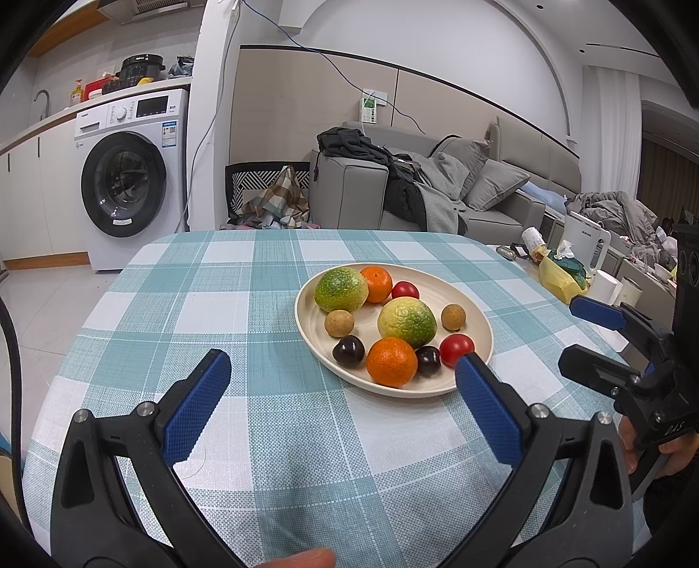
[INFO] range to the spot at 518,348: 25 centimetres
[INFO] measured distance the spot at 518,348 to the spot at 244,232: 45 centimetres
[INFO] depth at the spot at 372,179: 97 centimetres
